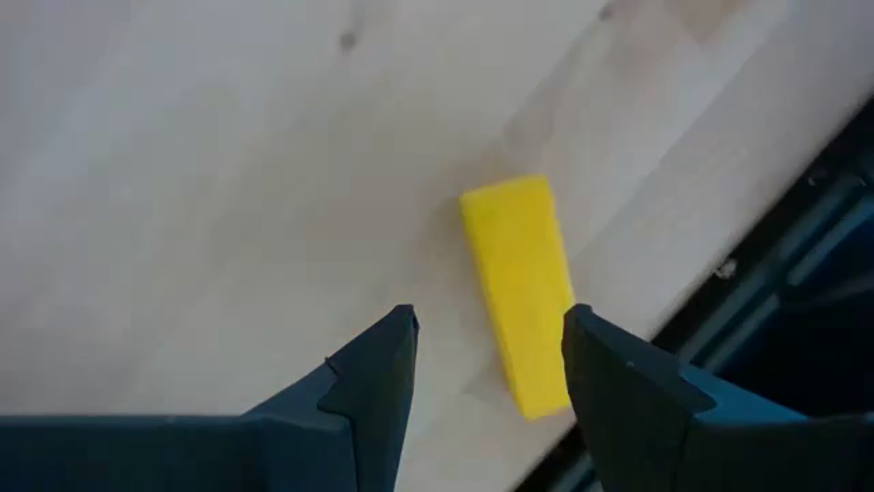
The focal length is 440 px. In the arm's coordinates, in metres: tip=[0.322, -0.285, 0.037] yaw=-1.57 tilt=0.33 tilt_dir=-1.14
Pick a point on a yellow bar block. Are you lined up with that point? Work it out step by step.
Yellow bar block: at (508, 209)
Spot straight below the gripper: (432, 281)
Error right in the image ≈ 0.018 m
Error up in the image ≈ 0.026 m
Image right, in the arm's axes = (cos(yaw), sin(yaw)) = (cos(-1.57), sin(-1.57)) = (0.001, -1.000)
Image up, in the arm's axes = (-sin(yaw), cos(yaw)) = (1.000, 0.001)
Move = error right × image right + error up × image up = 0.018 × (0.001, -1.000) + 0.026 × (1.000, 0.001) = (0.026, -0.018) m
Target = tip + move = (0.322, -0.285) + (0.026, -0.018) = (0.348, -0.303) m
Distance to move = √(0.026² + (-0.018)²) = 0.032 m
Lined up (within 0.02 m)? 0.032 ≥ 0.02, so no
